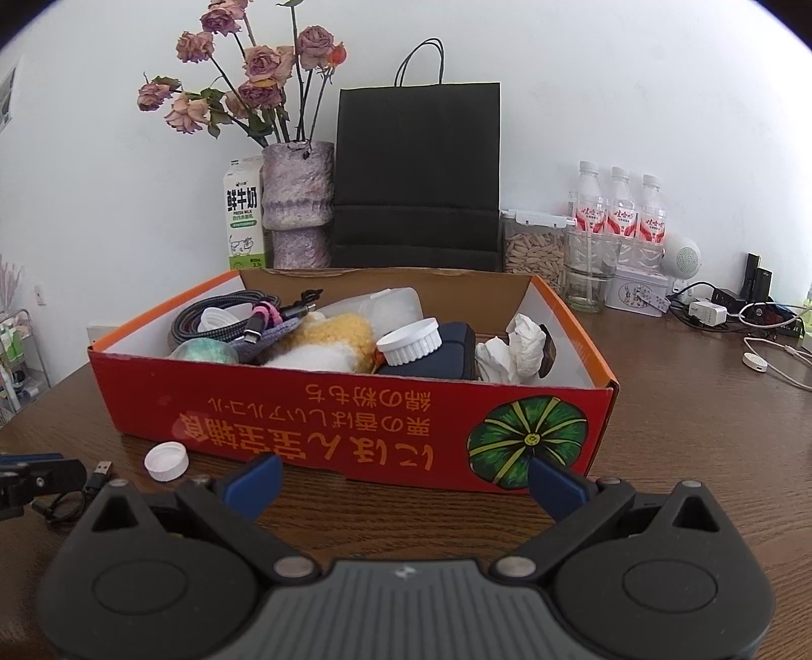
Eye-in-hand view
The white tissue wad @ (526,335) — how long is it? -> About 4.5 cm
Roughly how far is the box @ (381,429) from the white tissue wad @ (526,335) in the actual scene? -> About 12.8 cm
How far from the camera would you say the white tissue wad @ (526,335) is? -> About 25.1 cm
